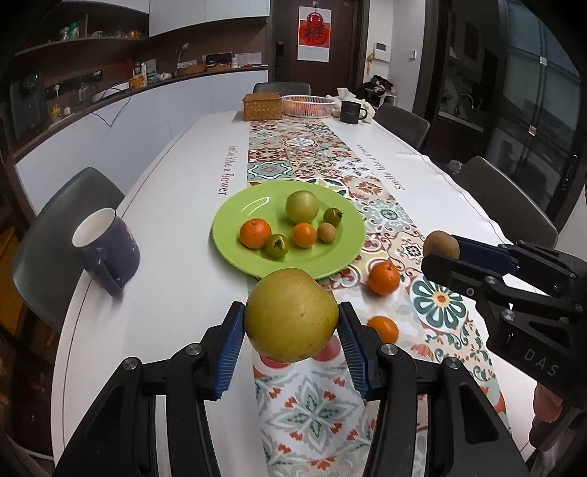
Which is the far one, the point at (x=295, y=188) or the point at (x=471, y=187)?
The point at (x=471, y=187).
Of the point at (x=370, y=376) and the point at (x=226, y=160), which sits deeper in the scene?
The point at (x=226, y=160).
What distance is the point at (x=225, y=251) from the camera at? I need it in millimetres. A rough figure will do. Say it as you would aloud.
Two hundred seventy-seven millimetres.
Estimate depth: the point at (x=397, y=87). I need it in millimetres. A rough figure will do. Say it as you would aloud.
One thousand six hundred five millimetres.
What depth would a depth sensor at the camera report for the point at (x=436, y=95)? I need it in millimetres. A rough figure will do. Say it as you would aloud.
One thousand two hundred ninety-nine millimetres.
